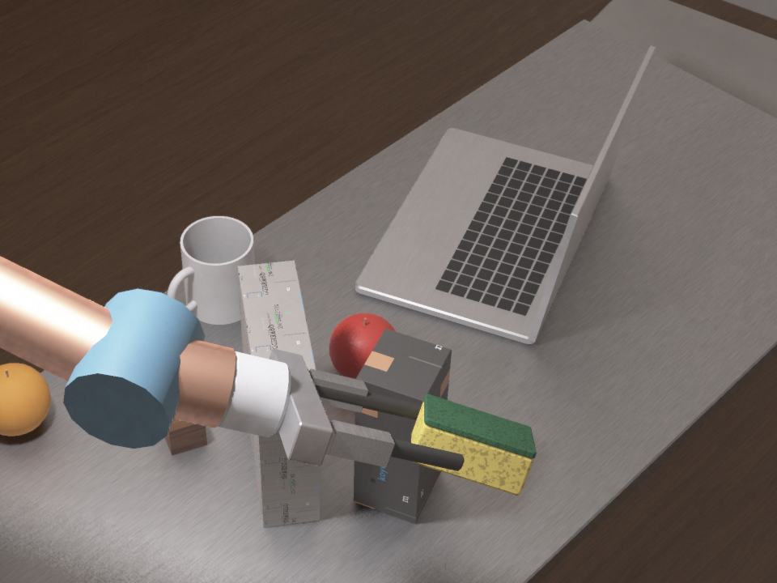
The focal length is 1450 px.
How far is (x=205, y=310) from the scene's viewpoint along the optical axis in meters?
1.652

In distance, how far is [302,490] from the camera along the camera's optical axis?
1.434m

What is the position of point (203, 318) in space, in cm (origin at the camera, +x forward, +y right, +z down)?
(166.4, -21.2, 3.1)

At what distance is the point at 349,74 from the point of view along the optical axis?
330.7 centimetres

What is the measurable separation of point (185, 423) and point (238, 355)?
1.310ft

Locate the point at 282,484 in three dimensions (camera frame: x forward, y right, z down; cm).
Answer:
(142.2, -10.4, 18.9)

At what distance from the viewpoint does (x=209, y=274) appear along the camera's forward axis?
5.283 feet

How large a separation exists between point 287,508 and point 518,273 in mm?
441

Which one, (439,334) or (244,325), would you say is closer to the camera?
(244,325)

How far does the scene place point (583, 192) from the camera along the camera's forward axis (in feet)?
5.012

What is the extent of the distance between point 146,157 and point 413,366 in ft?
5.986

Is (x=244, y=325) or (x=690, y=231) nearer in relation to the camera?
(x=244, y=325)

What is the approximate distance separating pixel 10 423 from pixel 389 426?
408 millimetres

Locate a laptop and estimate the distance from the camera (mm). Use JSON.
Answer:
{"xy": [492, 229], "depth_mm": 1775}

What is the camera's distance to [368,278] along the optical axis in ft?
5.606

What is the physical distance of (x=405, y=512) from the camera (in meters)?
1.468

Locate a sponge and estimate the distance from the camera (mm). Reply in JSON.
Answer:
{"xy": [478, 442], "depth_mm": 1171}

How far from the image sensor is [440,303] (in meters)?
1.684

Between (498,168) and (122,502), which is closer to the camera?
(122,502)
